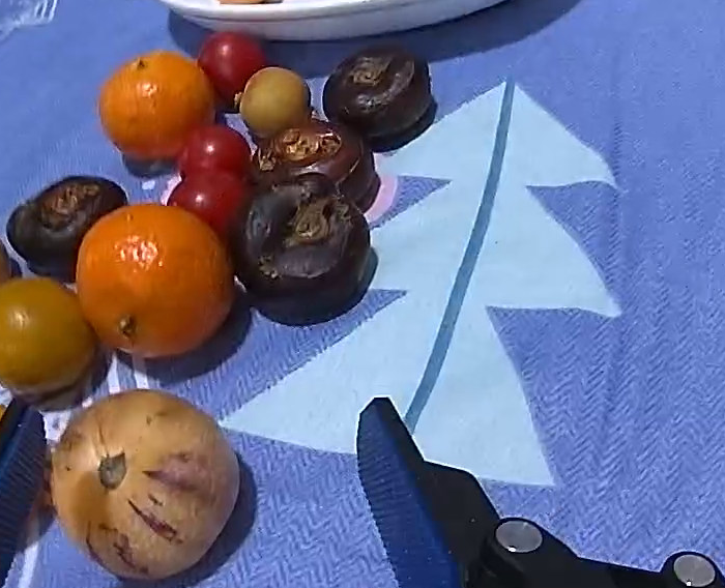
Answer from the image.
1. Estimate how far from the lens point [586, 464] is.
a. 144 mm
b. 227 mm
a
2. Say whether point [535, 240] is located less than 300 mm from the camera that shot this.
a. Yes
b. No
a
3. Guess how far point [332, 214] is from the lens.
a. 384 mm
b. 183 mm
b
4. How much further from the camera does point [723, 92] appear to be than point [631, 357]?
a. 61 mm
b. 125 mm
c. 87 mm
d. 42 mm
a
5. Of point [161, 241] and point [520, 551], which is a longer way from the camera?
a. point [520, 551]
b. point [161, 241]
b
